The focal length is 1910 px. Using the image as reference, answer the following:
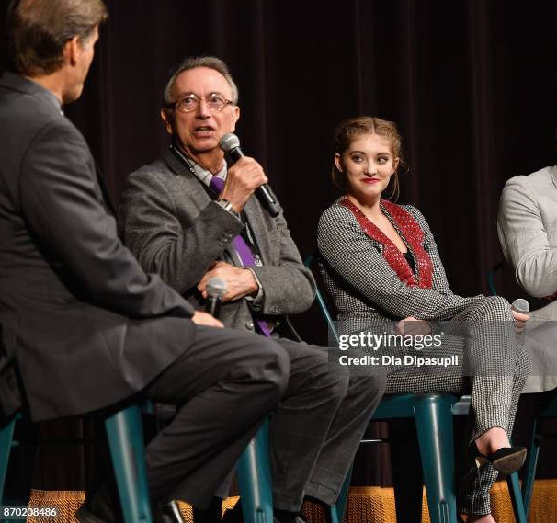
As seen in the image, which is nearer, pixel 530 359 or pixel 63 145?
pixel 63 145

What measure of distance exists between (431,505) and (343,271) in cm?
84

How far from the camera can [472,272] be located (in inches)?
281

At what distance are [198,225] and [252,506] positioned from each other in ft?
2.19

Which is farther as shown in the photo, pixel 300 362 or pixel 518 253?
pixel 518 253

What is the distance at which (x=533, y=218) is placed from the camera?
5.91 metres

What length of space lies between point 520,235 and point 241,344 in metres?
2.38

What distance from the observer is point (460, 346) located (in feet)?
16.4

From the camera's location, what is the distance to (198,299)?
443 centimetres

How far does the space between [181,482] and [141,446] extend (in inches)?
7.2

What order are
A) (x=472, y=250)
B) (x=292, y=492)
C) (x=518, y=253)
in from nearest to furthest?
(x=292, y=492), (x=518, y=253), (x=472, y=250)

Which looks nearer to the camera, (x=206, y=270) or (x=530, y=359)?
(x=206, y=270)

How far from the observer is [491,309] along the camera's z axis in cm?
496

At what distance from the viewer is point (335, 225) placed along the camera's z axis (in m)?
5.47

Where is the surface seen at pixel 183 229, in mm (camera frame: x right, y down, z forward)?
(-227, -77, 4570)

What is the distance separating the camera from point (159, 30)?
6.37m

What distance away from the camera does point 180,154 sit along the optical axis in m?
4.86

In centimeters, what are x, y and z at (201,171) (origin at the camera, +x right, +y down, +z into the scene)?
(-19, -23, 484)

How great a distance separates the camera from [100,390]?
11.0ft

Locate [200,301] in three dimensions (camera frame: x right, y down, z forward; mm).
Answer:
(-179, 93, 4418)

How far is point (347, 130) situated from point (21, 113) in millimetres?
2477

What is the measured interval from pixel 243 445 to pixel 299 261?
1356mm

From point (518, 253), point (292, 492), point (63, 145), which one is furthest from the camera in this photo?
point (518, 253)
